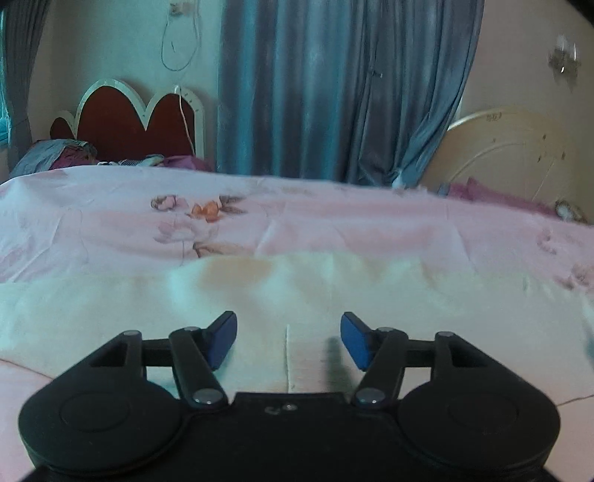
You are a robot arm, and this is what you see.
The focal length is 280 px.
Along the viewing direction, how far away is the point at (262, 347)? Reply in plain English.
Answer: About 17.2cm.
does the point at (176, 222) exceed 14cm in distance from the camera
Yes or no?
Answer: Yes.
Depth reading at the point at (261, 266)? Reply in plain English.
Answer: About 24.5cm from the camera.
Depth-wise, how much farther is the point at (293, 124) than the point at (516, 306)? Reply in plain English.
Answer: Something like 113.7cm.
